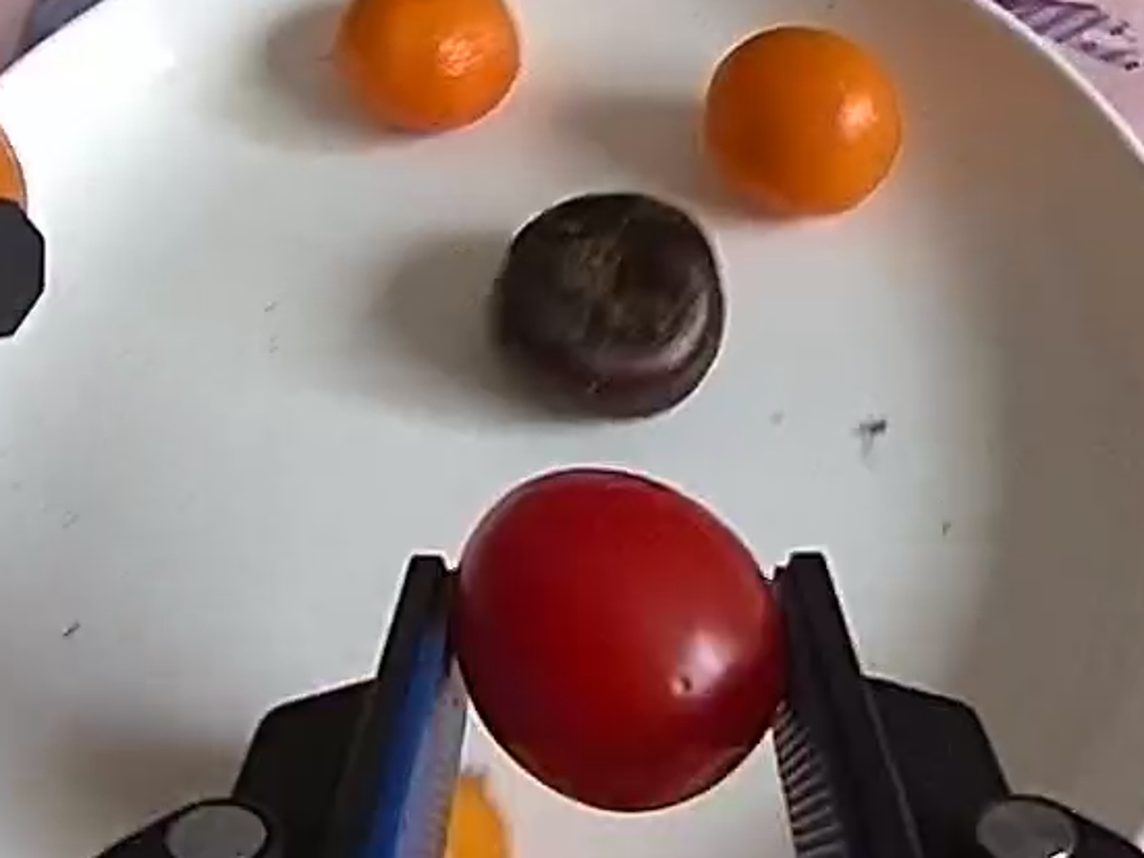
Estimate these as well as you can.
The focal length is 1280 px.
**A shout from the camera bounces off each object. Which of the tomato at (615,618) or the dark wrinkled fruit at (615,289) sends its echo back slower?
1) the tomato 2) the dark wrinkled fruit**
2

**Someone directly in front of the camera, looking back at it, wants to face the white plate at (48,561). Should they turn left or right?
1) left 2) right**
2

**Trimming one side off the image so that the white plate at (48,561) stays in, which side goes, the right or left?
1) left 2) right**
2

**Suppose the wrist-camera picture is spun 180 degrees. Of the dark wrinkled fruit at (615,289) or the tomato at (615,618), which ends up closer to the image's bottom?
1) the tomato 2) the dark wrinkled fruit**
2

